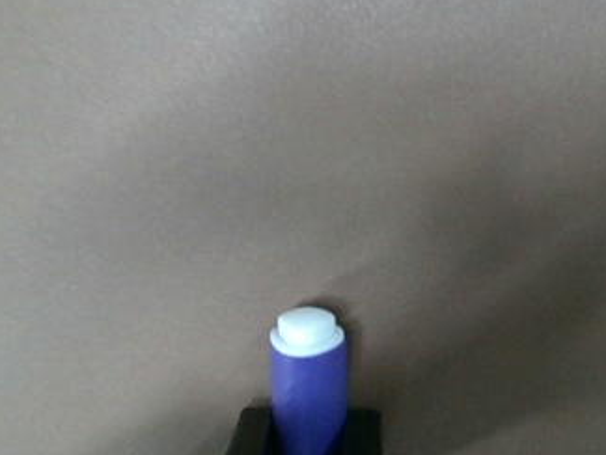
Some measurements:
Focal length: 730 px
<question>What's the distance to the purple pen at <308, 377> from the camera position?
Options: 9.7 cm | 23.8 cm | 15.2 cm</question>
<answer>15.2 cm</answer>
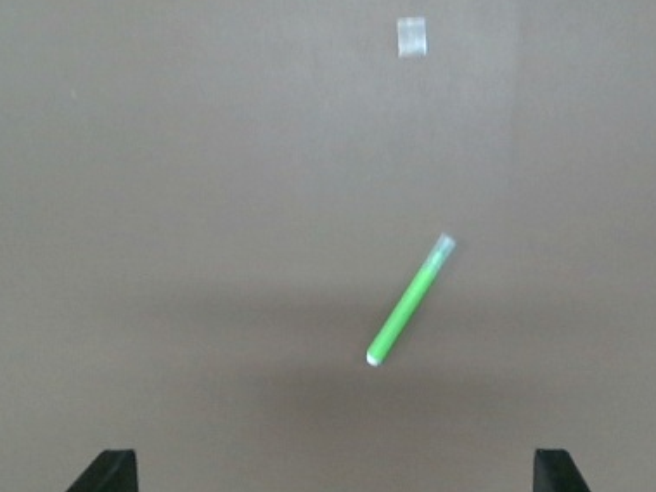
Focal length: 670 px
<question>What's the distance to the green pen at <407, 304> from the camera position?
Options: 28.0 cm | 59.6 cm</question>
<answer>59.6 cm</answer>
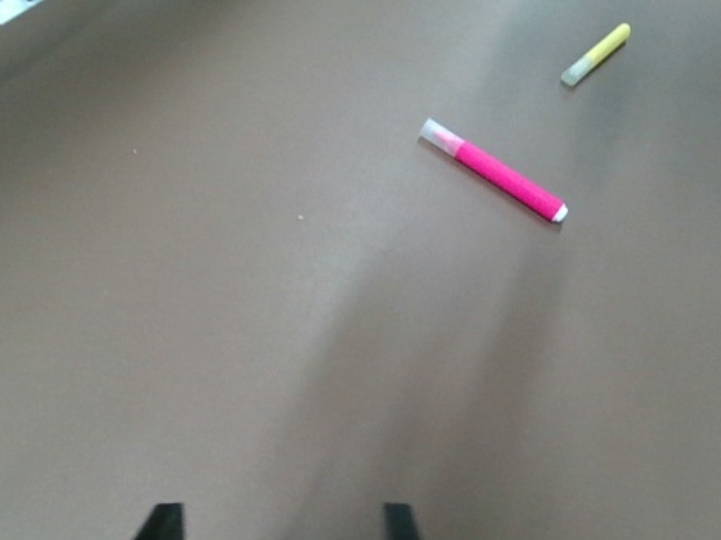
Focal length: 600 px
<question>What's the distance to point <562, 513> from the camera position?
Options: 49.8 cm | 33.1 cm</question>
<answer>33.1 cm</answer>
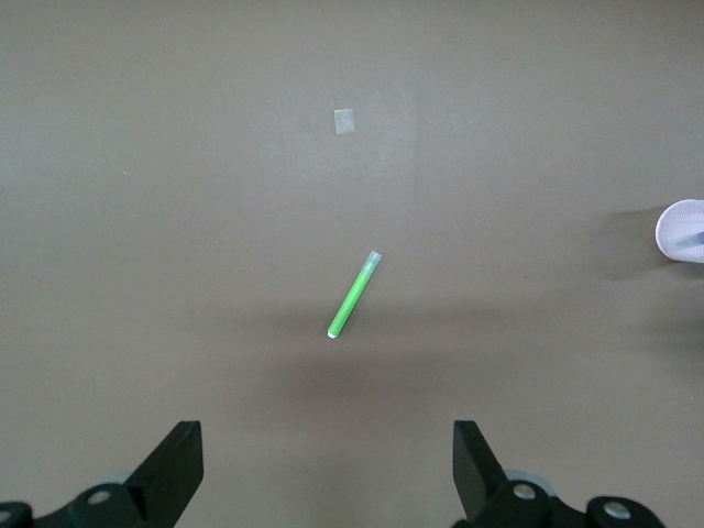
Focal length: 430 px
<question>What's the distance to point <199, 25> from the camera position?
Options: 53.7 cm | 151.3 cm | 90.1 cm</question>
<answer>53.7 cm</answer>
